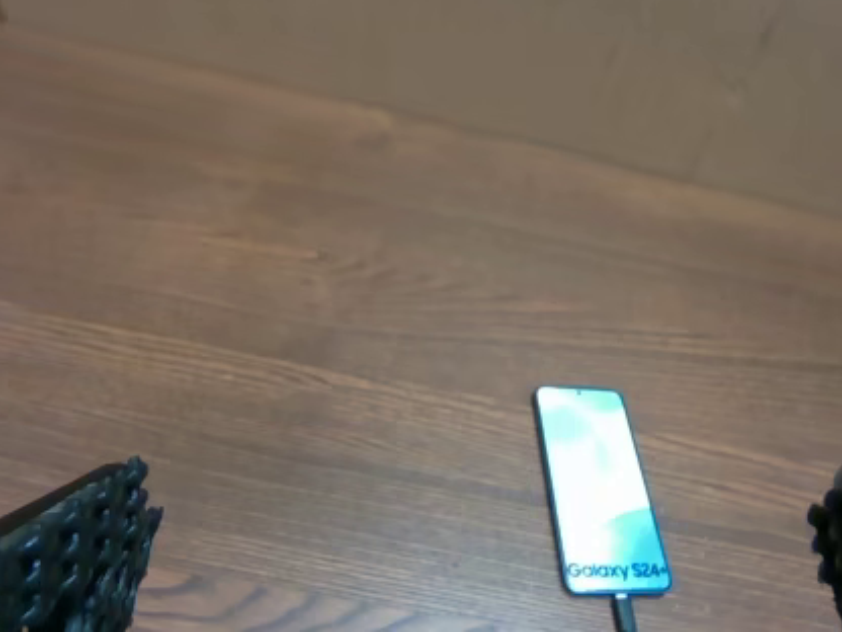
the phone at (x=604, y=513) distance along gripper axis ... 27 centimeters
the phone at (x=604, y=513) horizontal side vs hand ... Right
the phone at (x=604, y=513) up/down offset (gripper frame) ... 28 centimeters down
